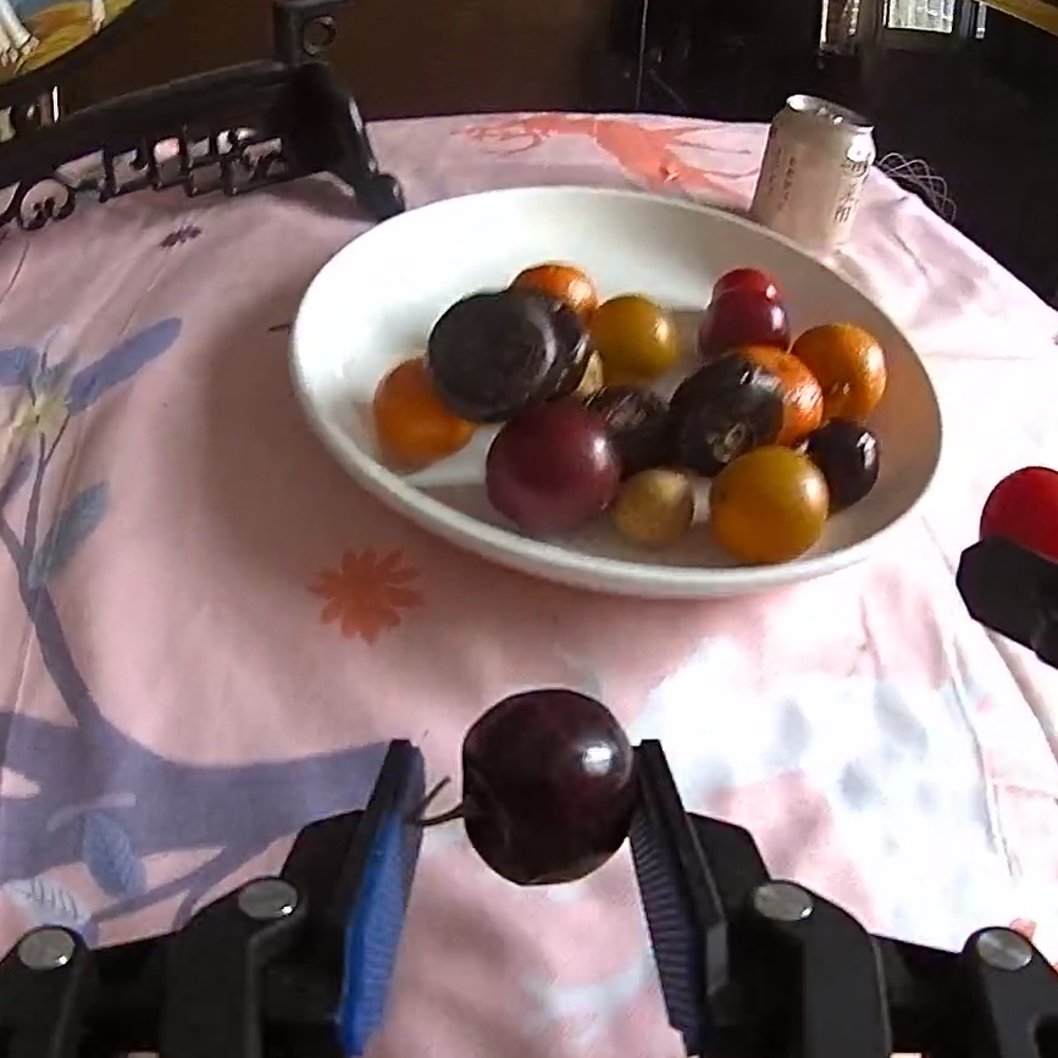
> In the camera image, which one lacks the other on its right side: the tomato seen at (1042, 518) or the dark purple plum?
the tomato
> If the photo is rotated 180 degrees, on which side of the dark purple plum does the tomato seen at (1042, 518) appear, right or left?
left
